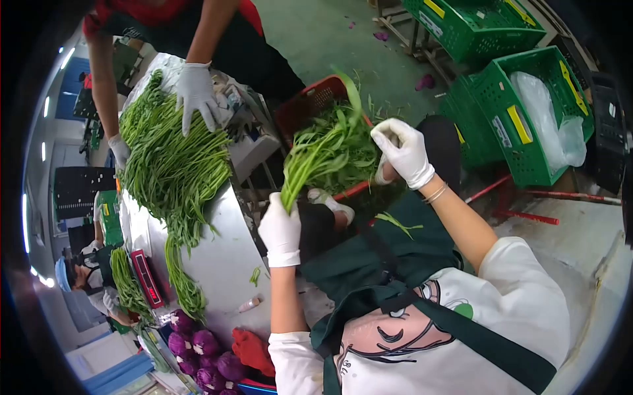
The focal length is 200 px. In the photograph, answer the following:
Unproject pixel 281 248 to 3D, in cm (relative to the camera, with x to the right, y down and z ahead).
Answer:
(-8.6, 8.2, 33.9)

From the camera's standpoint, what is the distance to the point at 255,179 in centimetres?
115.7

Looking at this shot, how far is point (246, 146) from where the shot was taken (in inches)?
35.68

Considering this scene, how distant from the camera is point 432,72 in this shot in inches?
39.41

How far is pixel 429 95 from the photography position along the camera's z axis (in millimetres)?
1043

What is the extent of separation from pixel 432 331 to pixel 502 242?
20.6 cm

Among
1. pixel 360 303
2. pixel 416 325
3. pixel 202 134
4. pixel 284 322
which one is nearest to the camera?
pixel 416 325

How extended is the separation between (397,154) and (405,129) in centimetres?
4.2

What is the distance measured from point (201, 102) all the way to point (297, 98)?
71.7 centimetres

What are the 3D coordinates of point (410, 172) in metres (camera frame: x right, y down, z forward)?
(0.127, -0.046, 0.307)

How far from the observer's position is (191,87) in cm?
31.7

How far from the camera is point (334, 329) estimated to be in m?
0.262

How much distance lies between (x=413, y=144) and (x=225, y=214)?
469mm

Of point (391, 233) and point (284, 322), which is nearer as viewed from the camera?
point (284, 322)

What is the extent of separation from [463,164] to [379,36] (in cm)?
108.0

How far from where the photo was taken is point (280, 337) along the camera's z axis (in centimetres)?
32.1

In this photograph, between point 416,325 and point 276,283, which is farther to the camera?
point 276,283

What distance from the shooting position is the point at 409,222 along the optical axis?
0.482 metres

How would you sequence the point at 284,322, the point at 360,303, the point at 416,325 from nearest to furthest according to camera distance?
1. the point at 416,325
2. the point at 360,303
3. the point at 284,322

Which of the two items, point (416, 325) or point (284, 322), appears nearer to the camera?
point (416, 325)

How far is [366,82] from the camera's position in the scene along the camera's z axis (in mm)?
1142

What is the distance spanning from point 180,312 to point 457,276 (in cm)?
89.4

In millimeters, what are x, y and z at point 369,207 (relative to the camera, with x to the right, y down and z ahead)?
(223, 38, 1181)
